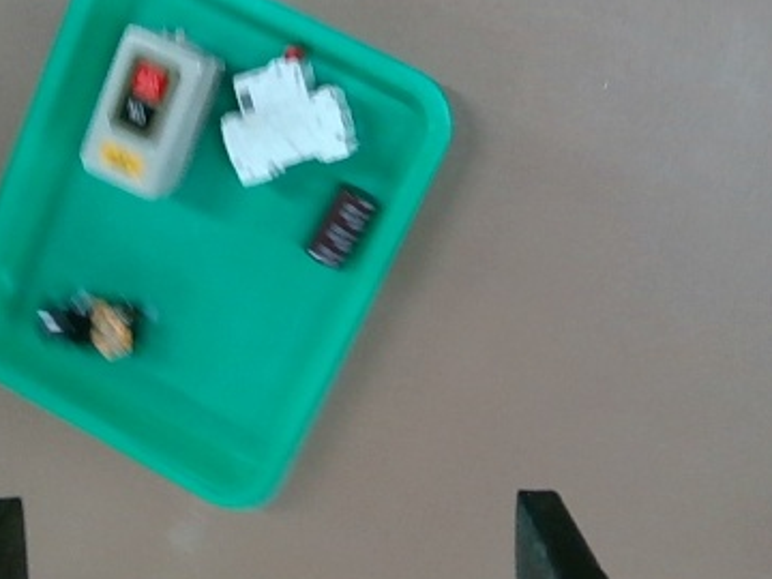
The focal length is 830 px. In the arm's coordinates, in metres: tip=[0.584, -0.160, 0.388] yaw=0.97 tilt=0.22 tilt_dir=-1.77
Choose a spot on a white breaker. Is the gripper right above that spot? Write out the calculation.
White breaker: at (286, 121)
Spot straight below the gripper: (434, 186)
Error right in the picture ≈ -0.092 m
Error up in the picture ≈ 0.045 m
Picture right, in the arm's axes = (cos(yaw), sin(yaw)) = (cos(0.97), sin(0.97)) = (0.565, 0.825)
Picture up, in the arm's axes = (-sin(yaw), cos(yaw)) = (-0.825, 0.565)
Move = error right × picture right + error up × picture up = -0.092 × (0.565, 0.825) + 0.045 × (-0.825, 0.565) = (-0.089, -0.050) m
New position = tip + move = (0.584, -0.160) + (-0.089, -0.050) = (0.495, -0.210) m
Distance to move = √((-0.089)² + (-0.050)²) = 0.102 m
Lined up (within 0.02 m)? 0.102 ≥ 0.02, so no
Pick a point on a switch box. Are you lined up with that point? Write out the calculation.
Switch box: at (144, 108)
Spot straight below the gripper: (434, 186)
Error right in the picture ≈ -0.178 m
Error up in the picture ≈ 0.055 m
Picture right, in the arm's axes = (cos(yaw), sin(yaw)) = (cos(0.97), sin(0.97)) = (0.565, 0.825)
Picture up, in the arm's axes = (-sin(yaw), cos(yaw)) = (-0.825, 0.565)
Move = error right × picture right + error up × picture up = -0.178 × (0.565, 0.825) + 0.055 × (-0.825, 0.565) = (-0.146, -0.116) m
New position = tip + move = (0.584, -0.160) + (-0.146, -0.116) = (0.438, -0.276) m
Distance to move = √((-0.146)² + (-0.116)²) = 0.186 m
Lined up (within 0.02 m)? 0.186 ≥ 0.02, so no
